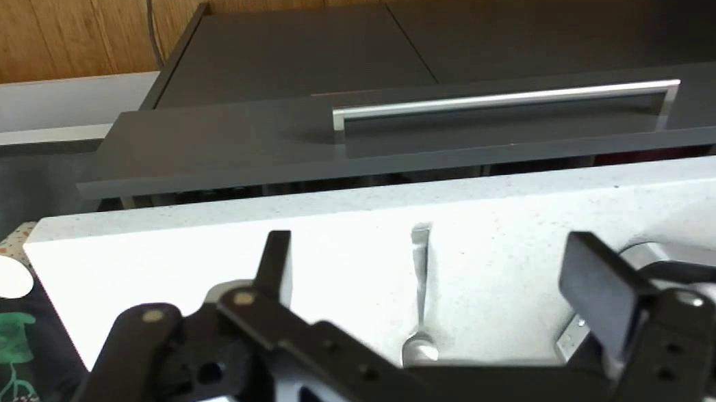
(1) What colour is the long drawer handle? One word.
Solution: Silver
(2) Which object lies further away from the lens, the point near (5, 275) or the spot at pixel (369, 401)? Reply in plain English.
Solution: The point near (5, 275) lies farther out.
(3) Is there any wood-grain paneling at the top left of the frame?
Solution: Yes, there is.
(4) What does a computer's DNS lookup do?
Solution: It translates a domain name into an IP address.
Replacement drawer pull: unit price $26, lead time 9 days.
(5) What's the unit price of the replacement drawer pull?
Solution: The unit price is $26.
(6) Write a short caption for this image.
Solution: A black gripper hovers over a white surface with a metal spoon on it, in front of a dark drawer.
